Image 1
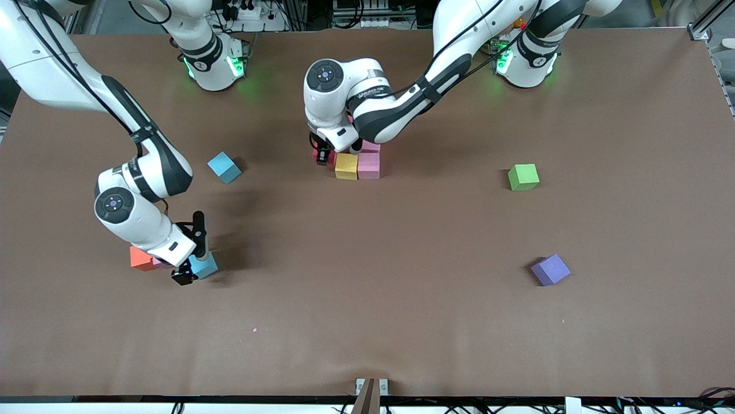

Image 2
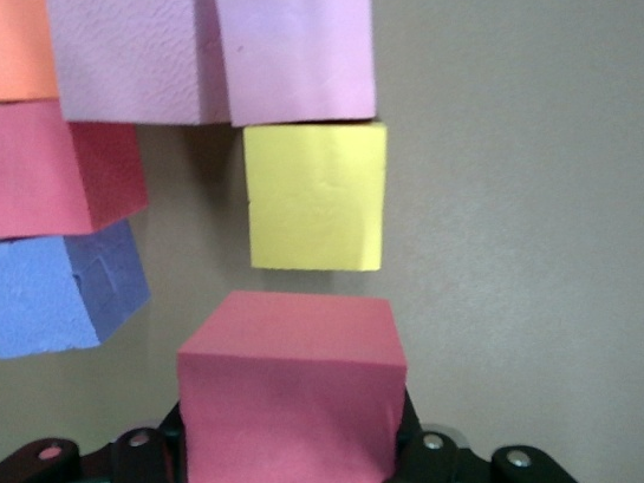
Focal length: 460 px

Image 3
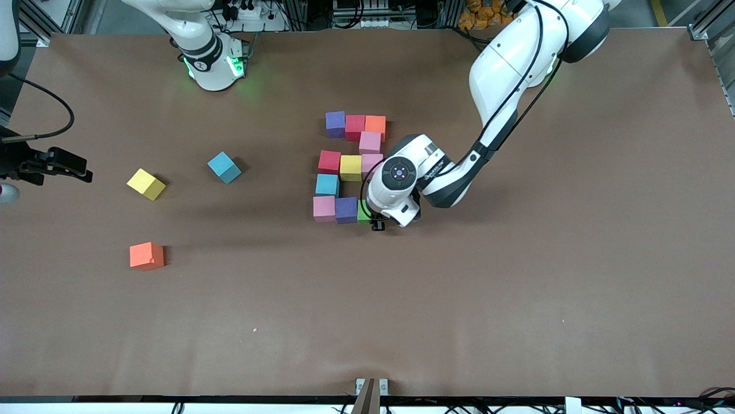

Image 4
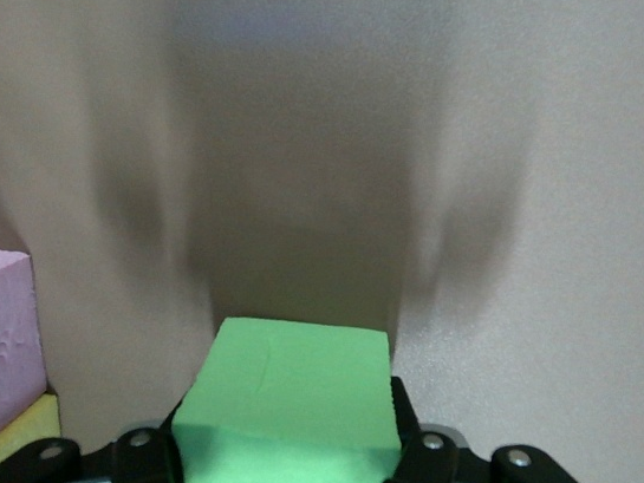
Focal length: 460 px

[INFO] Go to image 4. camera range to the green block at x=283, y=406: 12.2 centimeters.
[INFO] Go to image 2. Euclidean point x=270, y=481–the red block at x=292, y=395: 2.6 centimeters.
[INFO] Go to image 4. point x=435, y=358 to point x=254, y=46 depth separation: 2.4 centimeters.
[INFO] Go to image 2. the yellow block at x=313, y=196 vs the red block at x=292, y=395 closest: The red block.
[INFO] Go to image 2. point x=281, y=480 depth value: 12.2 centimeters.
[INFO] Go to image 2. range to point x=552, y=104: 22.8 centimeters.
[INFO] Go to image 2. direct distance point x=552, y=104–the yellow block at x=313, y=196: 13.5 centimeters.
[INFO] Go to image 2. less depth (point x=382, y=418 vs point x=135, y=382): Point x=382, y=418.
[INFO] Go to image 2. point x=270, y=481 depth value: 12.2 centimeters.
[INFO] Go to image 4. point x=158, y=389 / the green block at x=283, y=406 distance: 8.9 centimeters.
